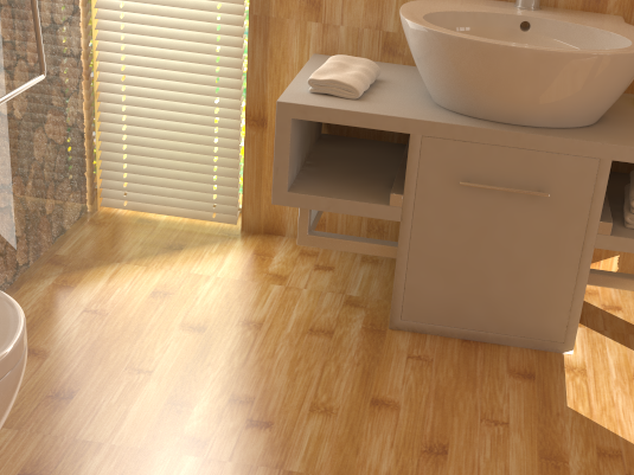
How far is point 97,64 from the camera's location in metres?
3.17

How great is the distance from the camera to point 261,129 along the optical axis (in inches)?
123

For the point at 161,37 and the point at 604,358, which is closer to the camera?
the point at 604,358

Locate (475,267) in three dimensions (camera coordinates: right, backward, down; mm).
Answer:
(399, -2623, 74)

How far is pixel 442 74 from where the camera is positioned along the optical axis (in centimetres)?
251

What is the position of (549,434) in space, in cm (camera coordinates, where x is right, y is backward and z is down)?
(52, -232, 44)

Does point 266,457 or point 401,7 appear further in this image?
point 401,7

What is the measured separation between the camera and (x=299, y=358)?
257cm

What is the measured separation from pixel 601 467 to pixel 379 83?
3.76 ft

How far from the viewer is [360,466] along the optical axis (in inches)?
85.6

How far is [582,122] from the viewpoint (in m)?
2.53

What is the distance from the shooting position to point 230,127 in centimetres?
312

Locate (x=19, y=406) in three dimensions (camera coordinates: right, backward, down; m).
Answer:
(-0.64, -2.30, 0.37)

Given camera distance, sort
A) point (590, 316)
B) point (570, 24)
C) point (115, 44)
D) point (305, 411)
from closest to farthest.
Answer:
1. point (305, 411)
2. point (570, 24)
3. point (590, 316)
4. point (115, 44)

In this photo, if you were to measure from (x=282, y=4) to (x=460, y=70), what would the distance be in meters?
0.70

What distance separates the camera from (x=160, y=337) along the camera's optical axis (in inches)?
103

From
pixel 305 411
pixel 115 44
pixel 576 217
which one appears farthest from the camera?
pixel 115 44

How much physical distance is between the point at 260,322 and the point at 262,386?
311 millimetres

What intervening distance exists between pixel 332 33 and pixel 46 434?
1373 millimetres

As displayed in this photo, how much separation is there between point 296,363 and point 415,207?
1.57ft

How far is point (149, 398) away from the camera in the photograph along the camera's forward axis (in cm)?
236

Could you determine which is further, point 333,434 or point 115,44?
point 115,44

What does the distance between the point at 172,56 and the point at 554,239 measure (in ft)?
4.06
